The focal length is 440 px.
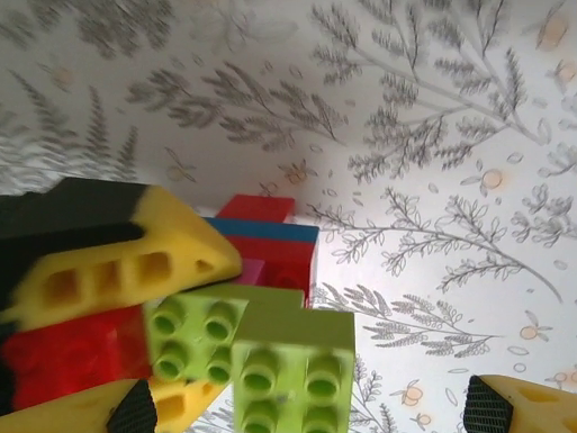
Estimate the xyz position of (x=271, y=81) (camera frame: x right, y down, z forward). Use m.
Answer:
(-0.008, -0.064, 0.212)

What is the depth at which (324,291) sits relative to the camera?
24.2cm

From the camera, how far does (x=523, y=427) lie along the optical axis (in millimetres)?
69

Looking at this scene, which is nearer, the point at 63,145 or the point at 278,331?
the point at 278,331

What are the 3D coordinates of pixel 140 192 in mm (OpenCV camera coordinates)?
(-47, -7, 141)

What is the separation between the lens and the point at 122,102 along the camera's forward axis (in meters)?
0.227

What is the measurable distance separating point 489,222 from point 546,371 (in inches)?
3.81

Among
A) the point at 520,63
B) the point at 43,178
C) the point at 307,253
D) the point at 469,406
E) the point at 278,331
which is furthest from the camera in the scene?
the point at 43,178

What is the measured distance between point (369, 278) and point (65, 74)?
0.189m

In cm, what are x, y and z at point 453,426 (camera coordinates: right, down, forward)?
(10.0, 12.7, 25.6)

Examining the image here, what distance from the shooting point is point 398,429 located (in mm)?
263

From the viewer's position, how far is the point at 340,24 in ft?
0.656

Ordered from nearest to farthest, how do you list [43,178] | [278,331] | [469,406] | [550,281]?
1. [469,406]
2. [278,331]
3. [550,281]
4. [43,178]

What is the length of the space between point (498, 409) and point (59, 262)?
0.106 metres

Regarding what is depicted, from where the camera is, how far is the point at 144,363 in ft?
0.443

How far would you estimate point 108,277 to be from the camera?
12.4cm

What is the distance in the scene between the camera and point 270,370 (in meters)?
0.108

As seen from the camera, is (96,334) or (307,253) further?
(307,253)

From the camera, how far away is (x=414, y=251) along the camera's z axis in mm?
227

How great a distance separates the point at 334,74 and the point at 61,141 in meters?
0.149

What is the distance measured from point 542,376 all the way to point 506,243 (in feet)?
0.278

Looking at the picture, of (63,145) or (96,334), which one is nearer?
(96,334)
